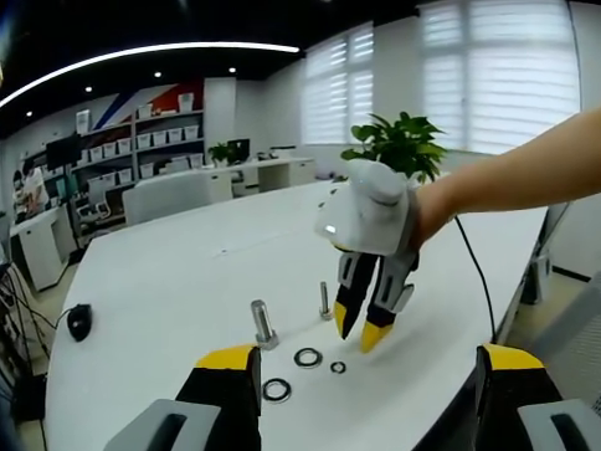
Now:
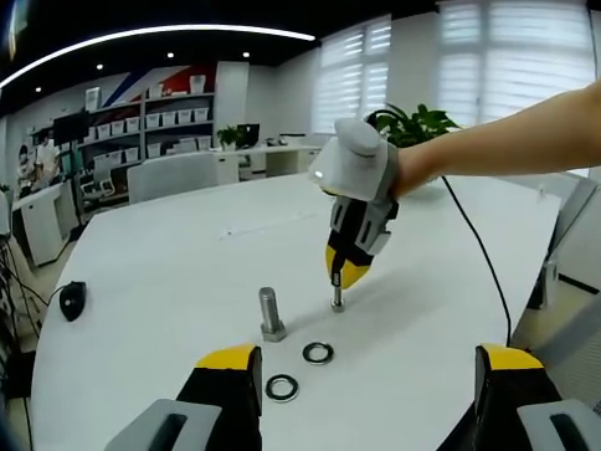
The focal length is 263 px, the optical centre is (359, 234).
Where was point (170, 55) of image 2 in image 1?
[158, 74]
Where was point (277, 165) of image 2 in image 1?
[269, 179]
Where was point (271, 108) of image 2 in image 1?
[260, 122]
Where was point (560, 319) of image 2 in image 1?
[559, 312]
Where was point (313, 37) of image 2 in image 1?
[297, 49]
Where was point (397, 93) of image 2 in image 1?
[383, 100]
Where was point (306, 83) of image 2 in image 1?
[293, 95]
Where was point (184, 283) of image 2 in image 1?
[184, 301]
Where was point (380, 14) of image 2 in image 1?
[362, 21]
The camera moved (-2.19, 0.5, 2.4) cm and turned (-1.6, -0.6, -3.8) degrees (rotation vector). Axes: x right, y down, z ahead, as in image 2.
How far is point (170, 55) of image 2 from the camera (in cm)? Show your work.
Same point in image 1: (158, 74)
Lens distortion: too large to triangulate
Depth ≈ 269.4 cm
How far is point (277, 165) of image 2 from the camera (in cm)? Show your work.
Same point in image 1: (269, 179)
Lens distortion: small
Corrected for the turn = (269, 179) rotated by (1.6, 0.6, 3.8) degrees = (276, 166)
Shift in x = 276 - 277 = -1 px, too small to triangulate
Depth ≈ 301.1 cm
